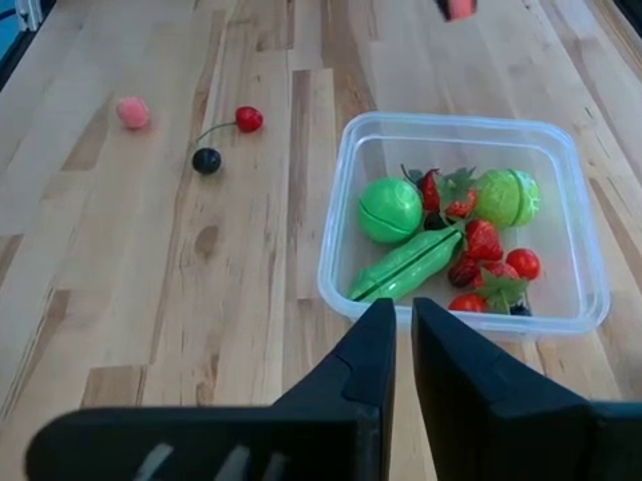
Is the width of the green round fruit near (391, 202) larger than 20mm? yes
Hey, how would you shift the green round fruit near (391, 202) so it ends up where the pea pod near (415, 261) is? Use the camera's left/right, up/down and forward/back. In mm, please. 17mm to the right, 48mm down, 23mm back
